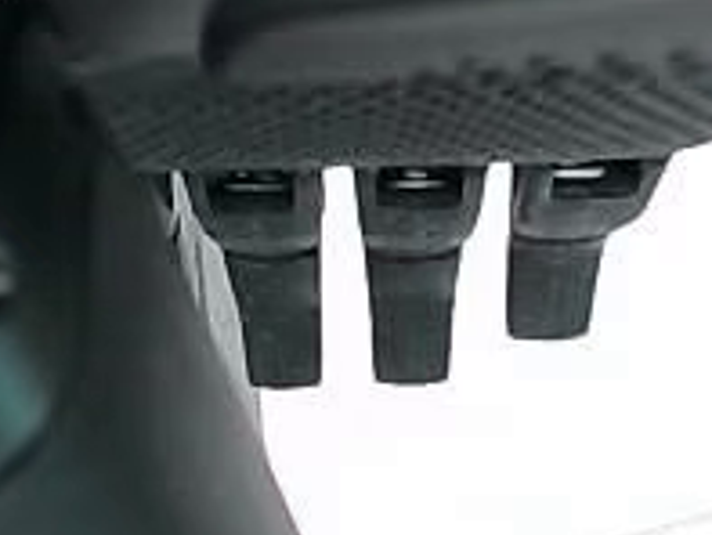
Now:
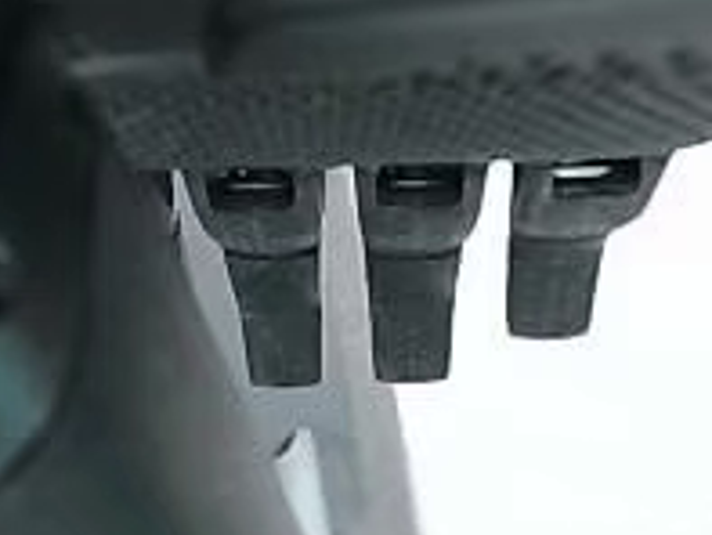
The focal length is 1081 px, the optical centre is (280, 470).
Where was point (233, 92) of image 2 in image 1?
on the gripper
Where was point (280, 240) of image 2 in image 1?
on the gripper
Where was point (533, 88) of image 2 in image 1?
on the gripper
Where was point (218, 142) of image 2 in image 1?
on the gripper
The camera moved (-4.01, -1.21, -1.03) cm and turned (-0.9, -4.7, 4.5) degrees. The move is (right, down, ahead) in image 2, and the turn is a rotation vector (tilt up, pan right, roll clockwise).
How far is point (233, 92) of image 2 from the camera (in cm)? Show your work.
Same point in image 1: it moves with the camera, so can't triangulate
Depth by eye ≈ 7.0 cm
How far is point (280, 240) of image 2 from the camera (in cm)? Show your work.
Same point in image 1: it moves with the camera, so can't triangulate
Depth by eye ≈ 13.1 cm
